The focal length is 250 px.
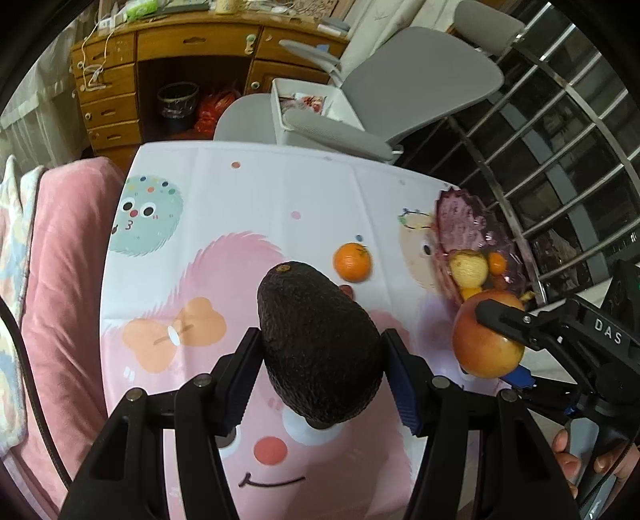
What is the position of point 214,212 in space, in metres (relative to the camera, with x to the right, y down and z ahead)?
(-0.125, -0.070, 0.271)

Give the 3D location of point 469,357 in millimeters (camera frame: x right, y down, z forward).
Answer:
(101, 58, 136)

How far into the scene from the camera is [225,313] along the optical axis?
235 millimetres

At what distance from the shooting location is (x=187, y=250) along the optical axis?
0.244 metres

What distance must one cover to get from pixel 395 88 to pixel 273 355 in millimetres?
720

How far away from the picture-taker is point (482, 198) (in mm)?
568

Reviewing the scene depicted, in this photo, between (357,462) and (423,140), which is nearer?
(357,462)

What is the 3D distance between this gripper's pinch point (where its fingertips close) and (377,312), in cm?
18.3

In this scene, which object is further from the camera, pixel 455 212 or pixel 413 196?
pixel 413 196

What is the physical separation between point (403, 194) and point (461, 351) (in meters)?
0.333

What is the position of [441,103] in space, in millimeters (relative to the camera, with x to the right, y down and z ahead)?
(273, -372, 403)

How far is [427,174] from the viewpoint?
765 mm

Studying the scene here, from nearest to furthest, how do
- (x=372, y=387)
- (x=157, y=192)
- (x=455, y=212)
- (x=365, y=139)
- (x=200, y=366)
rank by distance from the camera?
(x=372, y=387)
(x=200, y=366)
(x=157, y=192)
(x=455, y=212)
(x=365, y=139)

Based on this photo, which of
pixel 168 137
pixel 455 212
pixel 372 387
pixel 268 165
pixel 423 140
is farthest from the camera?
pixel 168 137

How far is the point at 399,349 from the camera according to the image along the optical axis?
0.295 ft

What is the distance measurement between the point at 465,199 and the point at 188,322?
1.538 feet

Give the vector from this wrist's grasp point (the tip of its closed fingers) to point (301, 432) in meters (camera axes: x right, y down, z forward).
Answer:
(-0.018, 0.130, 0.083)

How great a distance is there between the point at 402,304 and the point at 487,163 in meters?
0.557

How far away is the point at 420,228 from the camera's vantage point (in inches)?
15.32

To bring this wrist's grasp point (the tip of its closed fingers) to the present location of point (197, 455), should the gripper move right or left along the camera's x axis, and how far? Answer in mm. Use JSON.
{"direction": "left", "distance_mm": 28}

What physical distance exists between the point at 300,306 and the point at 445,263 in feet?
0.817

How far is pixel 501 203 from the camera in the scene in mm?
507

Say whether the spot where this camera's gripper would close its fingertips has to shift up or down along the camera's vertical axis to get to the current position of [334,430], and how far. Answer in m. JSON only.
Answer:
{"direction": "down", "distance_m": 0.136}

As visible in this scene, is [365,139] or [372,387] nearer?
[372,387]

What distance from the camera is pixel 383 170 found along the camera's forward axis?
0.415 m

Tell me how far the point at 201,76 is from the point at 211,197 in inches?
51.69

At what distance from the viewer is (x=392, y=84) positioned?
522 millimetres
